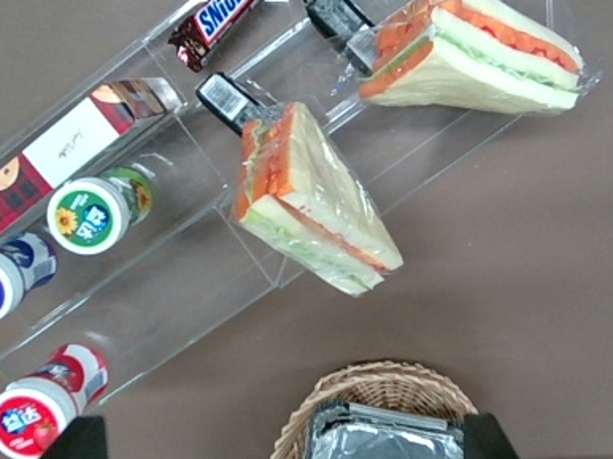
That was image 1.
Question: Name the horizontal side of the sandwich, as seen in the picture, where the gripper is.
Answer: left

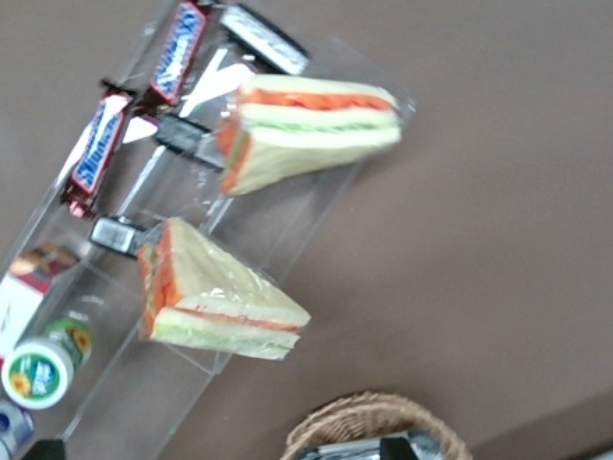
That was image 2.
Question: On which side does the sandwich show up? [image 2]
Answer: left

